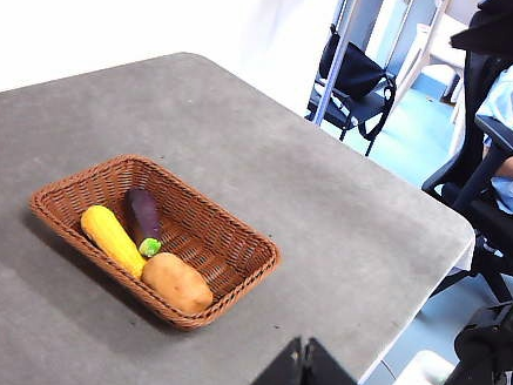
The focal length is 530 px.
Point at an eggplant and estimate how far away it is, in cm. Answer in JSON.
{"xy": [142, 205], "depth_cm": 76.6}
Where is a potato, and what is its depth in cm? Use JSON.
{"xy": [179, 283], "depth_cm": 64.2}
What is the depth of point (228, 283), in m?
0.735
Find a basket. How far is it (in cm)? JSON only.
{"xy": [233, 256], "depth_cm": 75.4}
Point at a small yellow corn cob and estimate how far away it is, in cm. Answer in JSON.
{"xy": [100, 223], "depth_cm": 68.1}
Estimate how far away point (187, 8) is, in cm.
114.5
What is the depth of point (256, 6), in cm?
134.3
